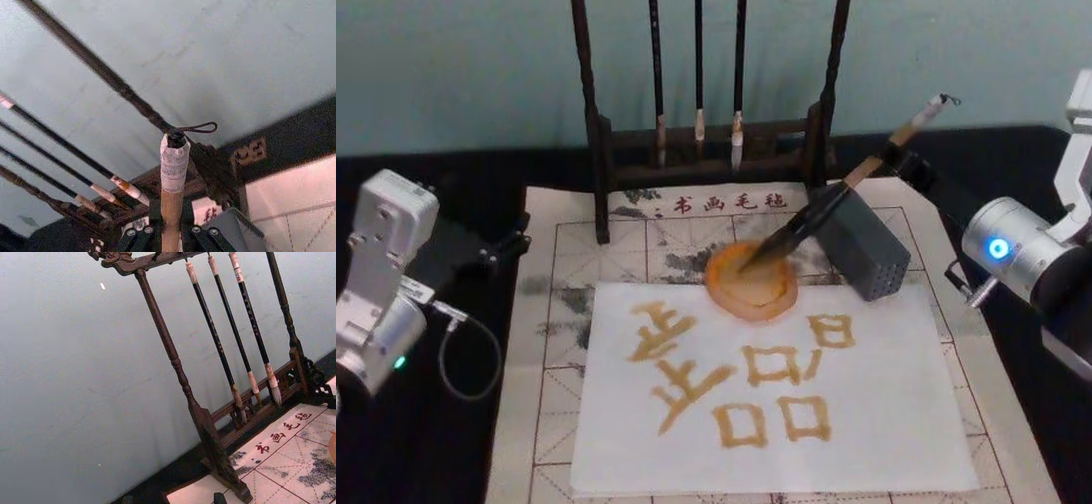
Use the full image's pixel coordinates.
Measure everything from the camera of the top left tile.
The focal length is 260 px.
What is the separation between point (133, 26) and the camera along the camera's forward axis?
12.29 inches

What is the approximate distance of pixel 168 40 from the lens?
1.047 feet

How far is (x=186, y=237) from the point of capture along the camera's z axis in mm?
147

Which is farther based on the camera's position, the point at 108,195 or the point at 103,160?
the point at 103,160

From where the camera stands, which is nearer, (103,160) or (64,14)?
(64,14)

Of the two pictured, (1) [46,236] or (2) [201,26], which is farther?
(1) [46,236]

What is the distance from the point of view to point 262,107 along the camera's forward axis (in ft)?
1.199

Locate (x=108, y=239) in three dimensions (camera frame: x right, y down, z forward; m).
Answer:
(-0.102, 0.195, 0.433)

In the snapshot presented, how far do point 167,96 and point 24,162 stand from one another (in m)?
0.213

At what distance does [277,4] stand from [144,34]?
0.503 ft

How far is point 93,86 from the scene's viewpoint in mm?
386

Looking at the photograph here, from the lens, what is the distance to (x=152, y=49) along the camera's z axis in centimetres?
33.0

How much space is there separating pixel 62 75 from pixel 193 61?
201 mm

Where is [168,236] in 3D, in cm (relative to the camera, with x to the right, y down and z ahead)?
(0.0, 7.0, 16.1)

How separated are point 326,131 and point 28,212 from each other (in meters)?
0.808

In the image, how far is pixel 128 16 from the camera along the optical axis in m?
0.305

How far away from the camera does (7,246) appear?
0.857m
